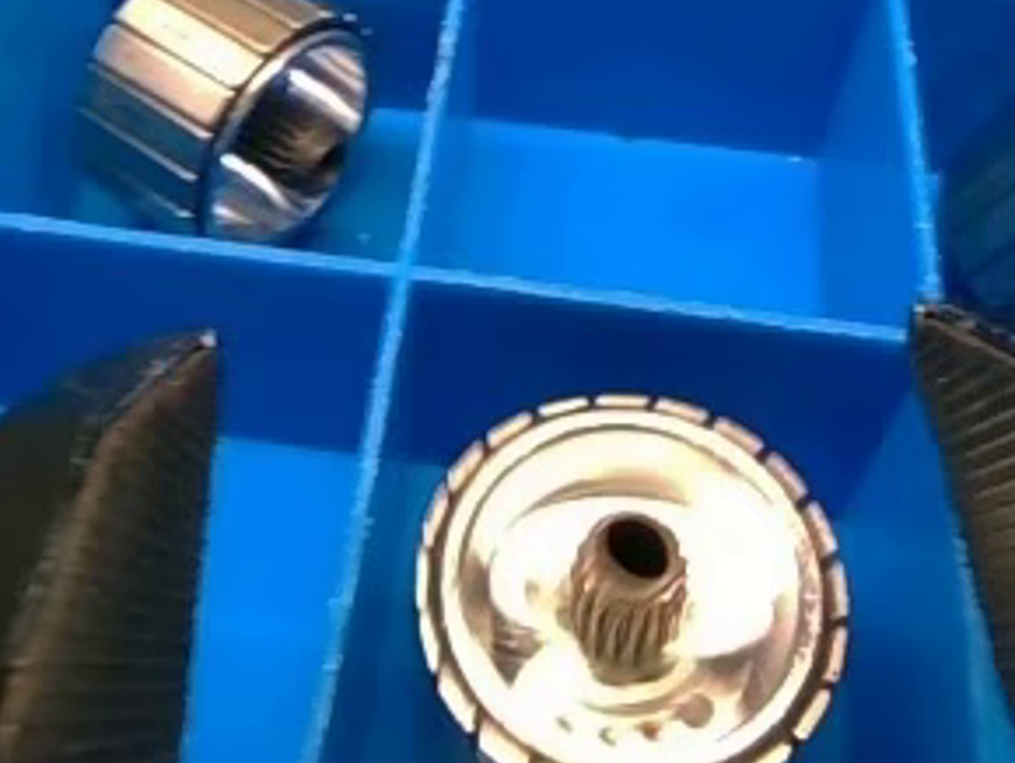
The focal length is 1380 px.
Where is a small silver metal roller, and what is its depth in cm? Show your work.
Position in the image: (631, 586)
Endpoints: (441, 702), (834, 545)
Size in the image = √((834 - 441)² + (702 - 545)²) = 423 px
Real size ≈ 3.9 cm
Distance from the camera = focal length × real size / size in the image = 1380 × 3.9 / 423 = 12.7 cm
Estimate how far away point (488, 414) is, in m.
0.150
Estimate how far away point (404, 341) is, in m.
0.136
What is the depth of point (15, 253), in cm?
14.0
